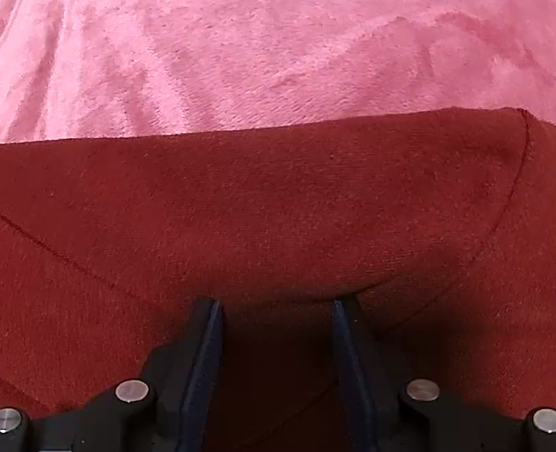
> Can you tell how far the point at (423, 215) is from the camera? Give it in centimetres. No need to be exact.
12
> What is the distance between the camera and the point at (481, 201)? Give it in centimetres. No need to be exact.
12
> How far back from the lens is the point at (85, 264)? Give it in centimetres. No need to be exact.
12
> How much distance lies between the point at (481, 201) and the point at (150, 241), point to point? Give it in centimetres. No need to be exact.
10
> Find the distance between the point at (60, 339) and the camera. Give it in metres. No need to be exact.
0.11
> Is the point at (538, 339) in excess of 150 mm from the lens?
No.
